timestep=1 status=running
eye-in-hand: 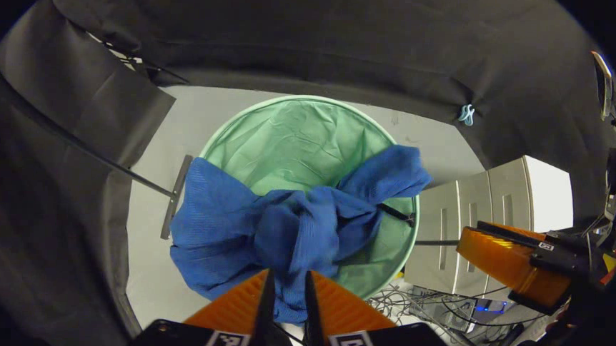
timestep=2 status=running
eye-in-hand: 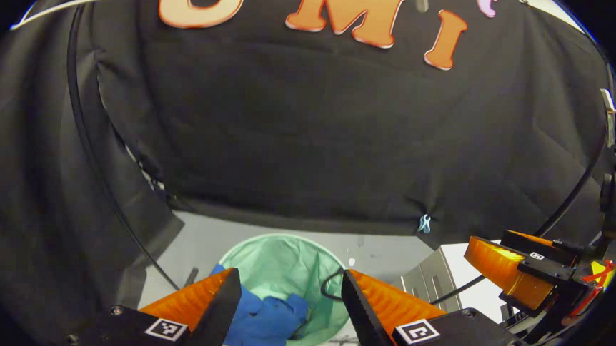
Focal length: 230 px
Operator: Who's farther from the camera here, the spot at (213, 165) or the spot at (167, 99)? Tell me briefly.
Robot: The spot at (213, 165) is the more distant one.
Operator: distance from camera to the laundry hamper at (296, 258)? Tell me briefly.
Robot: Depth: 750 mm.
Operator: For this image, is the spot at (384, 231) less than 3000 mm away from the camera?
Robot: yes
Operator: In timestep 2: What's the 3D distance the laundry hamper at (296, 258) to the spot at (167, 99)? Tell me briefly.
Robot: Straight line: 801 mm.
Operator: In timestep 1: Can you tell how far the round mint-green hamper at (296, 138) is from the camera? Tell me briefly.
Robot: About 548 mm from the camera.
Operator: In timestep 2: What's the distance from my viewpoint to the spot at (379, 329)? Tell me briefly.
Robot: That's 78 mm.
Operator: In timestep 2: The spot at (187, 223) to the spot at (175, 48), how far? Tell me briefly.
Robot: It's about 975 mm.
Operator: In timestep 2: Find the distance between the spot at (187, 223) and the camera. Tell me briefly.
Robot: That's 1086 mm.
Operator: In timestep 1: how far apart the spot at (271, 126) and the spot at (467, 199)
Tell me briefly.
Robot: It's about 565 mm.
